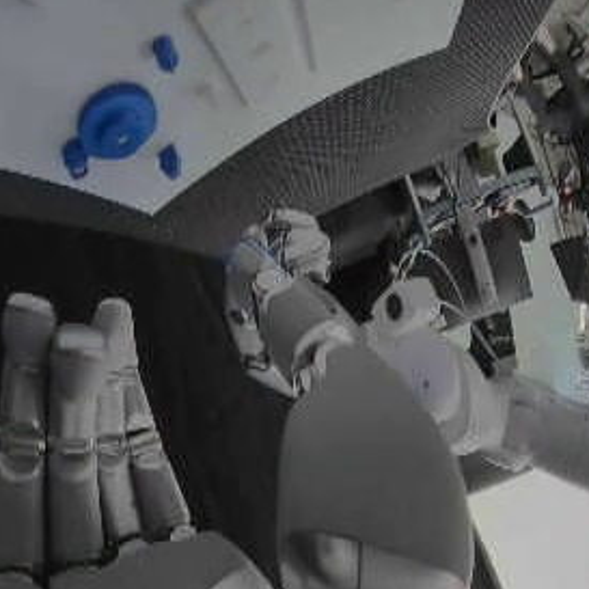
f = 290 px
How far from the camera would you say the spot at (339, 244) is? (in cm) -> 151.7 cm
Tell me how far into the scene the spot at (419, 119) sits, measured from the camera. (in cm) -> 43.7 cm
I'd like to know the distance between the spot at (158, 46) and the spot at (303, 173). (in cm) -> 33.2 cm
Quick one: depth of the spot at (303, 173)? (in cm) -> 46.9 cm
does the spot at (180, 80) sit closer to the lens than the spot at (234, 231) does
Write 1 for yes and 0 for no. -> 1
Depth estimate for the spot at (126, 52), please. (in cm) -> 14.5 cm
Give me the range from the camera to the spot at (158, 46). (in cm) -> 15.1 cm
